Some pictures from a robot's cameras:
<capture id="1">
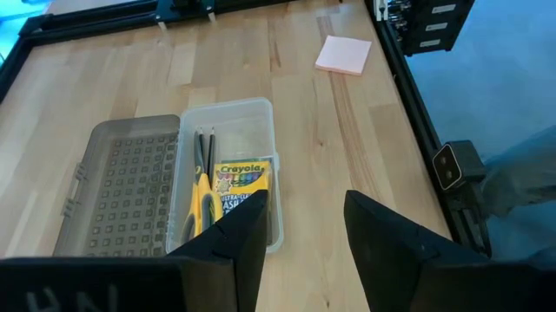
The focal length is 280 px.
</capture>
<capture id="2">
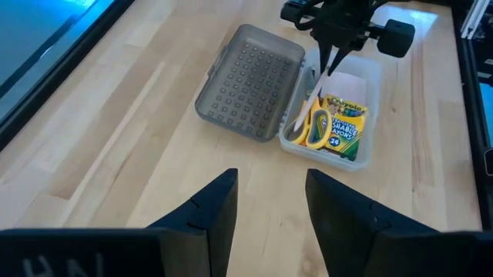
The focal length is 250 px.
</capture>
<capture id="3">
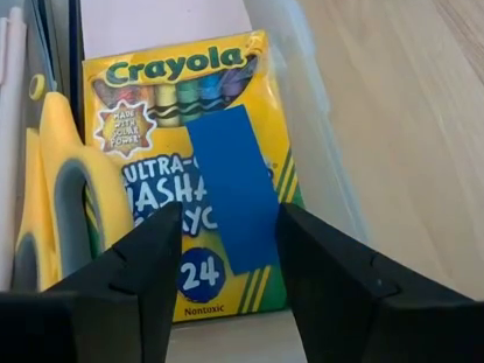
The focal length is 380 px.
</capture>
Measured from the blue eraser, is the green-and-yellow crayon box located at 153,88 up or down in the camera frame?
up

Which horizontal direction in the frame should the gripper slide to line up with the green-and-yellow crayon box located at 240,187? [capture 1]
left

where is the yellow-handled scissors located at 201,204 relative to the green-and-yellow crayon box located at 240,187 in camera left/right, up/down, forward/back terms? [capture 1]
left by 4.4 cm, down by 1.8 cm, back by 0.9 cm

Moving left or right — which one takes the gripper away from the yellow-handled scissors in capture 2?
left

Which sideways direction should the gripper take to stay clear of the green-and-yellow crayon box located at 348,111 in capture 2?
left

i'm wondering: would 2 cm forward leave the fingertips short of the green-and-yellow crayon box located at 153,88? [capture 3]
yep

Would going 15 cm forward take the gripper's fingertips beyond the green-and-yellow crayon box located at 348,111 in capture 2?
nope

